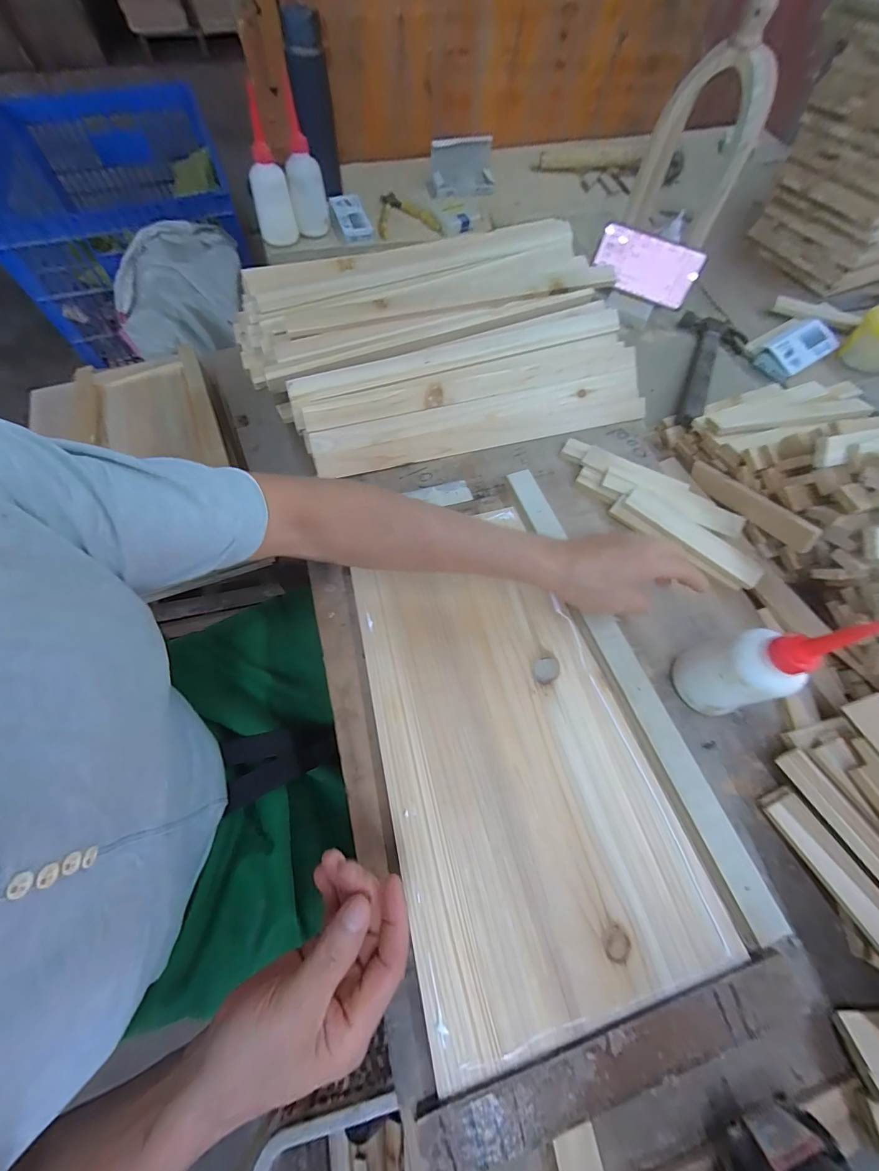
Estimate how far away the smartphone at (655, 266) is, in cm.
63.2
